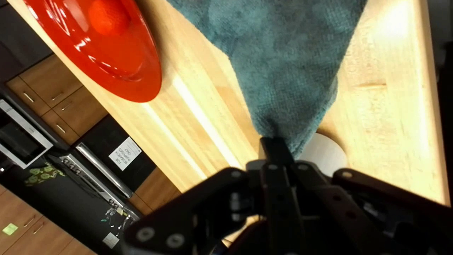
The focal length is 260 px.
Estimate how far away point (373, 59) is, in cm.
20.1
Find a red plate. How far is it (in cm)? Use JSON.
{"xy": [141, 81], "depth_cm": 38.1}
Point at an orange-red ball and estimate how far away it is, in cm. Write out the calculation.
Location: (108, 17)
Edges: (87, 18), (128, 18)
Apparent size = 128 - 87 = 41 px
Real size: about 4.5 cm
Distance = focal length * real size / apparent size = 260 * 4.5 / 41 = 28.5 cm
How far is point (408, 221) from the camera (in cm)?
9.8
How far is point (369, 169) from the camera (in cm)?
28.9
